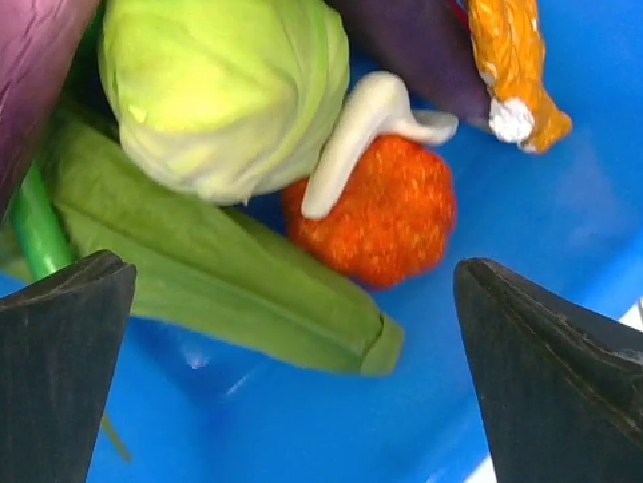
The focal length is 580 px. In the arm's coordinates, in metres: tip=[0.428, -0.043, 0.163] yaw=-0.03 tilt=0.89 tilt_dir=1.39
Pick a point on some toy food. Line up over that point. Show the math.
Toy food: pixel (531, 125)
Spot straight below the gripper: (255, 240)
Gap right in the picture ≈ 0.125 m
Gap up in the picture ≈ 0.050 m
Picture right, in the arm's axes = (cos(yaw), sin(yaw)) = (cos(-0.03), sin(-0.03)) = (1.000, -0.030)
Picture up, in the arm's axes = (-sin(yaw), cos(yaw)) = (0.030, 1.000)
Move = gap right * picture right + gap up * picture up = 0.125 * (1.000, -0.030) + 0.050 * (0.030, 1.000) = (0.127, 0.046) m
New position = tip + move = (0.428, -0.043) + (0.127, 0.046) = (0.555, 0.003) m
Distance to move = sqrt(0.127^2 + 0.046^2) = 0.135 m
Lined up already (within 0.02 m)? 0.135 >= 0.02, so no
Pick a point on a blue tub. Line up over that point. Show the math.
Blue tub: pixel (260, 436)
Spot straight below the gripper: (255, 240)
Gap right in the picture ≈ 0.007 m
Gap up in the picture ≈ -0.090 m
Picture right, in the arm's axes = (cos(yaw), sin(yaw)) = (cos(-0.03), sin(-0.03)) = (1.000, -0.030)
Picture up, in the arm's axes = (-sin(yaw), cos(yaw)) = (0.030, 1.000)
Move = gap right * picture right + gap up * picture up = 0.007 * (1.000, -0.030) + (-0.090) * (0.030, 1.000) = (0.004, -0.090) m
New position = tip + move = (0.428, -0.043) + (0.004, -0.090) = (0.432, -0.133) m
Distance to move = sqrt(0.004^2 + (-0.090)^2) = 0.090 m
Lined up already (within 0.02 m)? 0.090 >= 0.02, so no
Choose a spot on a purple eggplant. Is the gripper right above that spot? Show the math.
Purple eggplant: pixel (405, 28)
Spot straight below the gripper: (255, 240)
Gap right in the picture ≈ 0.059 m
Gap up in the picture ≈ 0.085 m
Picture right, in the arm's axes = (cos(yaw), sin(yaw)) = (cos(-0.03), sin(-0.03)) = (1.000, -0.030)
Picture up, in the arm's axes = (-sin(yaw), cos(yaw)) = (0.030, 1.000)
Move = gap right * picture right + gap up * picture up = 0.059 * (1.000, -0.030) + 0.085 * (0.030, 1.000) = (0.062, 0.083) m
New position = tip + move = (0.428, -0.043) + (0.062, 0.083) = (0.490, 0.040) m
Distance to move = sqrt(0.062^2 + 0.083^2) = 0.104 m
Lined up (within 0.02 m)? 0.104 >= 0.02, so no
